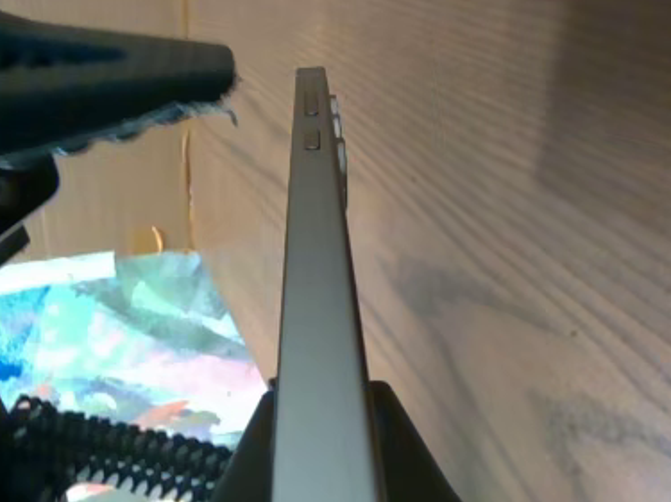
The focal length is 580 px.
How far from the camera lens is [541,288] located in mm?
215

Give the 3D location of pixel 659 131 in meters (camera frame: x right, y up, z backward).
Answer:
(0.091, 0.034, -0.164)

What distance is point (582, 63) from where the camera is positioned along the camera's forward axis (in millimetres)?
183

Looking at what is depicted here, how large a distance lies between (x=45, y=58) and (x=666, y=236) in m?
0.163

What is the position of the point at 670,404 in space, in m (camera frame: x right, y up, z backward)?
(0.098, -0.045, -0.175)

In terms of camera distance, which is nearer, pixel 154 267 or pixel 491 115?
pixel 491 115

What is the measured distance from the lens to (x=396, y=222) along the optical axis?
301 millimetres

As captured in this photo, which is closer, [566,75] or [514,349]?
[566,75]

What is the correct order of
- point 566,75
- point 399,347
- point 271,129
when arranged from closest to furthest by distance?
point 566,75 < point 399,347 < point 271,129

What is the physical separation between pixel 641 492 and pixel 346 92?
0.773 ft

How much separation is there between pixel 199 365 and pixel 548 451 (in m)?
0.758

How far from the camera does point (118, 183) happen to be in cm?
71.4

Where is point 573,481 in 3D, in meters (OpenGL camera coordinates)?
(0.085, -0.082, -0.215)

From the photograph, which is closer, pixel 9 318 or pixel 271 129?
pixel 271 129

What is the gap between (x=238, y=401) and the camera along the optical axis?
98.3 cm

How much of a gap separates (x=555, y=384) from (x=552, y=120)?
0.311ft

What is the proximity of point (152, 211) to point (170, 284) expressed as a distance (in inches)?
4.96

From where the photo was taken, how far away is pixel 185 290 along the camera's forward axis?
841 mm

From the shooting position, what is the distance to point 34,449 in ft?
0.464

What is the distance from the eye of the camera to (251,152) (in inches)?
19.58

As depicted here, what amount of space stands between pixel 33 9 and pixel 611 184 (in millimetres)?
609

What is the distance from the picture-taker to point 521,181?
0.707ft

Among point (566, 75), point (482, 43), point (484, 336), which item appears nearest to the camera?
point (566, 75)
